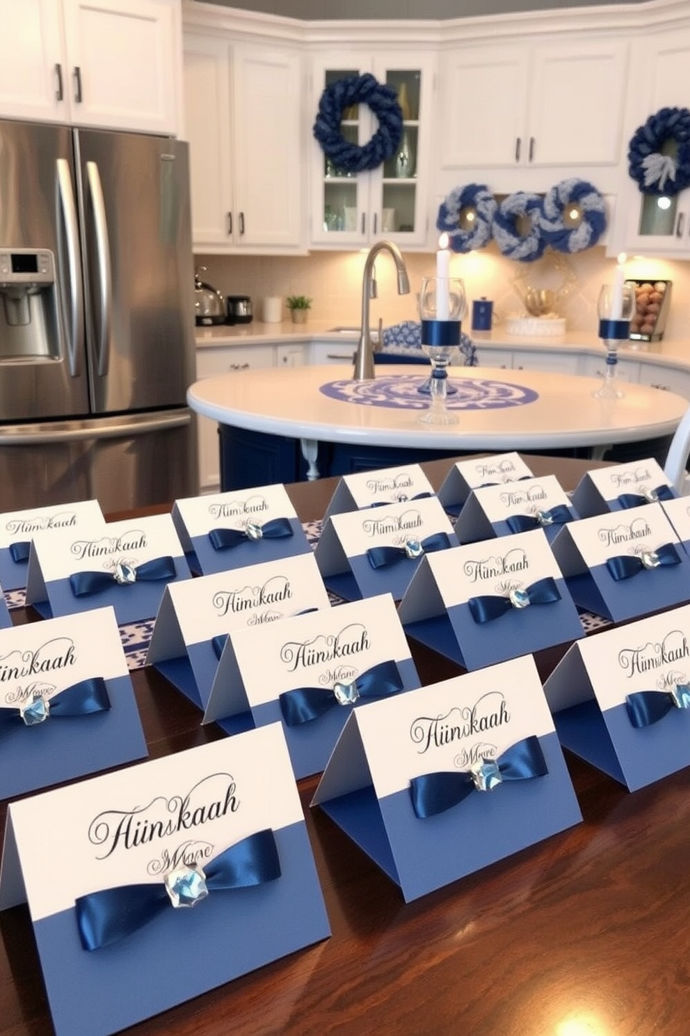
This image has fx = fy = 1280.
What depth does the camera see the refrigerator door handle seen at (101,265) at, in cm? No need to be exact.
It's roughly 379cm from the lens.
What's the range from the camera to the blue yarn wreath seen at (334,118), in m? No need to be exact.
Depth: 4.78m.
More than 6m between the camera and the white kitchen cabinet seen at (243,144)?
no
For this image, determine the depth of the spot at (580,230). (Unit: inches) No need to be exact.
184in.
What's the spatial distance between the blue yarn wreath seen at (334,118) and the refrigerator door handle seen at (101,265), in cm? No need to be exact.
That's roughly 141cm.
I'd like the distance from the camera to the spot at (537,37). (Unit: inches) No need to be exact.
Close to 180in.
